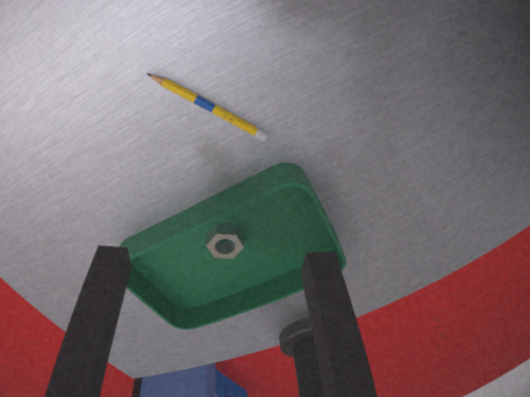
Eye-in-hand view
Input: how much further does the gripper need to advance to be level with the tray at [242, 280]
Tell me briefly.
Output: Looks like 16.3 cm.
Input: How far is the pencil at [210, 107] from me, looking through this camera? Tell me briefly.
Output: About 26.7 cm.
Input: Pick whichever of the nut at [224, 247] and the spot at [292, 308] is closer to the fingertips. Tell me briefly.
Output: the nut at [224, 247]
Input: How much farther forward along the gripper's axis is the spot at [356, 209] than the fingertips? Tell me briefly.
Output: Roughly 16.9 cm.
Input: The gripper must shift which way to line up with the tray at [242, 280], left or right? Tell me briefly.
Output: Right.
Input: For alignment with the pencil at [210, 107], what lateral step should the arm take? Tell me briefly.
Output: From here, 0.8 cm to the left.
